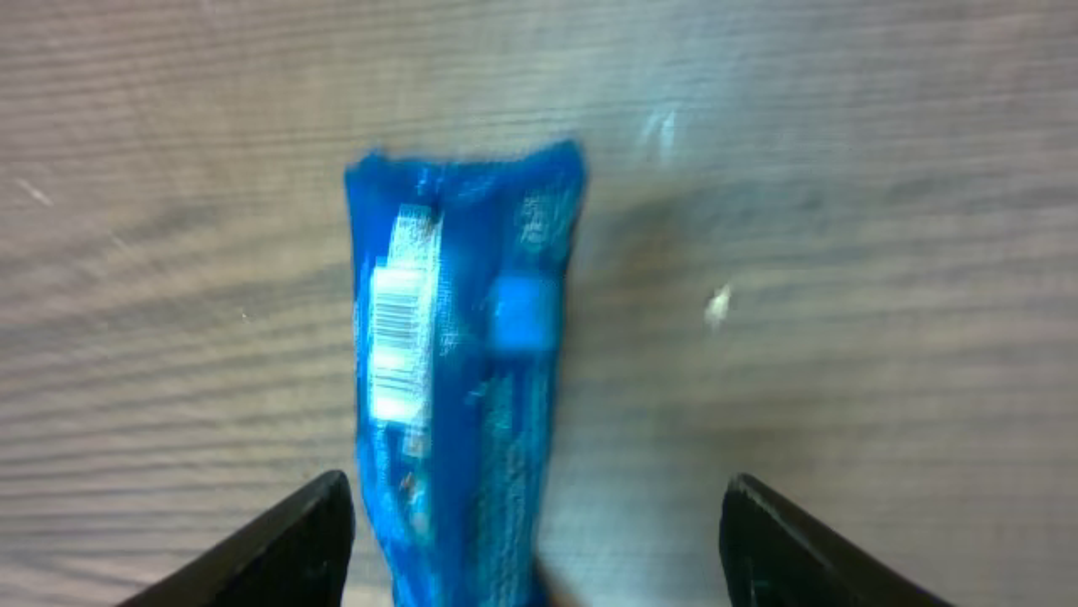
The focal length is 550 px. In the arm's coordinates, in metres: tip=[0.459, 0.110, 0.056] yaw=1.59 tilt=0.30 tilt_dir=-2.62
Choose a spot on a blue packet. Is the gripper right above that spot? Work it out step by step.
Blue packet: at (462, 226)
Going straight down, the gripper lands at: (566, 390)
Offset right in the picture ≈ -0.022 m
Offset up in the picture ≈ 0.045 m
Picture right, in the arm's axes = (cos(yaw), sin(yaw)) = (cos(1.59), sin(1.59)) = (-0.019, 1.000)
Picture up, in the arm's axes = (-sin(yaw), cos(yaw)) = (-1.000, -0.019)
Move = offset right × picture right + offset up × picture up = -0.022 × (-0.019, 1.000) + 0.045 × (-1.000, -0.019) = (-0.045, -0.023) m
Target = tip + move = (0.459, 0.110) + (-0.045, -0.023) = (0.414, 0.087) m
Length of the move = √((-0.045)² + (-0.023)²) = 0.051 m
Lined up (within 0.02 m)? 0.051 ≥ 0.02, so no
